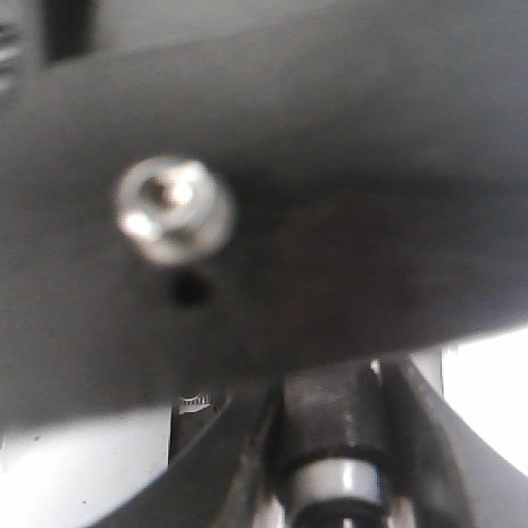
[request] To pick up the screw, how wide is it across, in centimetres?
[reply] 2.5 cm
